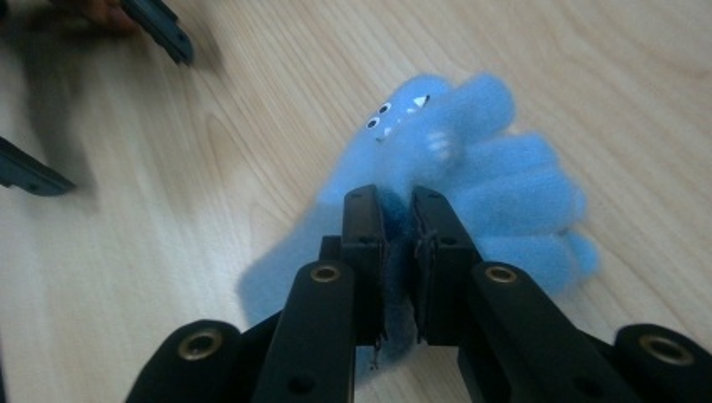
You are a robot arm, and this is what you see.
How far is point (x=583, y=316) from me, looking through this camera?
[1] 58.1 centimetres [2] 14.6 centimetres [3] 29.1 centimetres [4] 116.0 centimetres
2
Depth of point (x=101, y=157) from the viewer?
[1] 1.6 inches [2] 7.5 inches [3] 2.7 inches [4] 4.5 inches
2
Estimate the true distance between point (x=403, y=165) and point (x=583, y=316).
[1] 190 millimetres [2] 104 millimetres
2
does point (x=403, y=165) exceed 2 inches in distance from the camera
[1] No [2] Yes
2
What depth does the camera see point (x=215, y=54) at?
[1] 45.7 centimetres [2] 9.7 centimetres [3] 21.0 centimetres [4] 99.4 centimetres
3
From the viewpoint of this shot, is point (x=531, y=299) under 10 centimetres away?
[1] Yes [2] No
1
